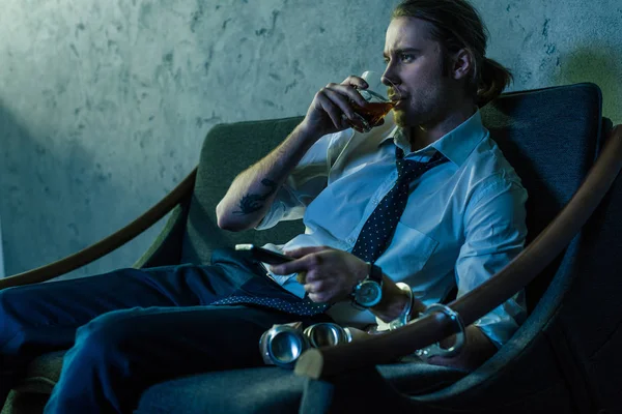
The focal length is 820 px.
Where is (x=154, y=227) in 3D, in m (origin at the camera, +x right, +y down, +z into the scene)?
(-0.58, 0.08, 3.04)

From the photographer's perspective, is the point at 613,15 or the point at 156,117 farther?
the point at 156,117

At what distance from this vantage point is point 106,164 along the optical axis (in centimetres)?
325

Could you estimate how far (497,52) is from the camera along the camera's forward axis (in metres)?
1.99

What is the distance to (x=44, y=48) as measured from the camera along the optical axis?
3445 millimetres

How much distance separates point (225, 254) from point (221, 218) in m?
0.10

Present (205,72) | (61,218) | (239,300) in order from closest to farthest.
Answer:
(239,300) < (205,72) < (61,218)

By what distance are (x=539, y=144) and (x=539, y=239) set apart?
345 mm

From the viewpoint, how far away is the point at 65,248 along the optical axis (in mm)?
3471

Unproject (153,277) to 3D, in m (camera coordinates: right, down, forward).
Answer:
(-0.35, 0.16, 1.84)

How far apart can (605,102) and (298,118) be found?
2.48 ft

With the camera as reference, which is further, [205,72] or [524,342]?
[205,72]

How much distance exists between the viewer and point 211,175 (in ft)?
7.49

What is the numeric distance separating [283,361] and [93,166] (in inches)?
87.6

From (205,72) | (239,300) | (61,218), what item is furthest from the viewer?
(61,218)

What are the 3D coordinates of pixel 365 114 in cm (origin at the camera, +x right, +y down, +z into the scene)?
(11, -19, 163)

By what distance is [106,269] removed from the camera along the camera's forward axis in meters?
3.30

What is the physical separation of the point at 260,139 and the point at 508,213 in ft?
2.85

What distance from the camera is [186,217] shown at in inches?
91.8

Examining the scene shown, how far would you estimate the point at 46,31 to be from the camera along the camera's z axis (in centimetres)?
343

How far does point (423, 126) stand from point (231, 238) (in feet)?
2.17

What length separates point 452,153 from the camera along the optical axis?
1.64 m
